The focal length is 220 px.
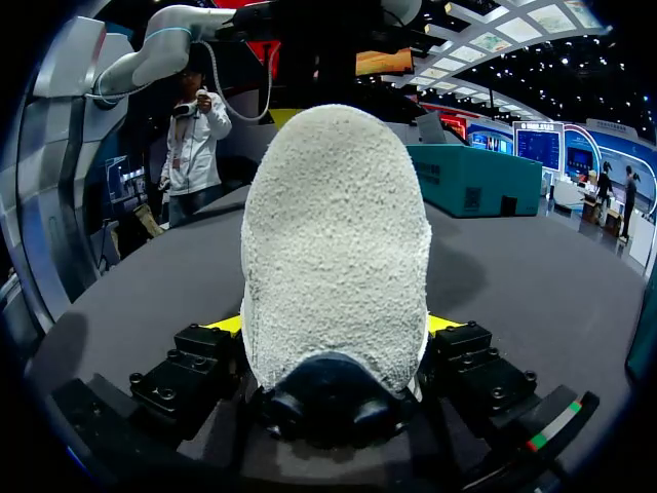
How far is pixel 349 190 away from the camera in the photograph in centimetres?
6.6

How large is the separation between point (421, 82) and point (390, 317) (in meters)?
6.07

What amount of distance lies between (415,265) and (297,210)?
0.133 ft

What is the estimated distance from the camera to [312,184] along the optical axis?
66 millimetres

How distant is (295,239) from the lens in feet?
0.21

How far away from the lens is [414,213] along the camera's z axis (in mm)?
67

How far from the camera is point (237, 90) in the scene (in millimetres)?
2187

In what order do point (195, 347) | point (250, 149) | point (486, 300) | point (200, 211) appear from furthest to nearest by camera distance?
point (250, 149)
point (200, 211)
point (486, 300)
point (195, 347)

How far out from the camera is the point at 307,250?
0.209 ft

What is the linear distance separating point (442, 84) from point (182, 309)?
6425 mm

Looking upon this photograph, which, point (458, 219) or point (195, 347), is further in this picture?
point (458, 219)

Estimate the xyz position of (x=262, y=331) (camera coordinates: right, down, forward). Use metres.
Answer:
(-0.022, 0.030, 0.062)

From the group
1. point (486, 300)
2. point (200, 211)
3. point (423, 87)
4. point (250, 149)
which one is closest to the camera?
point (486, 300)

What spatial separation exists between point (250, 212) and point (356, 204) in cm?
3.4

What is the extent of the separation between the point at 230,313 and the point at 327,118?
16.5cm

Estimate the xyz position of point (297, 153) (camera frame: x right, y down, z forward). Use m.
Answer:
(-0.011, -0.026, 0.066)

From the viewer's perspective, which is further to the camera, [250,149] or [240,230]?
[250,149]

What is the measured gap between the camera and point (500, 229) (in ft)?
1.02

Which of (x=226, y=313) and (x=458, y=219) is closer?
(x=226, y=313)

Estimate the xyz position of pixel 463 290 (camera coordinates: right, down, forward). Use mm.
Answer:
(123, 51, 175)

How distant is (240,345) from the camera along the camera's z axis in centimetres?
8.0

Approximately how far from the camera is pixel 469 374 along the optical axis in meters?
0.05

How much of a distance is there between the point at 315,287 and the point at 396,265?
0.082 ft
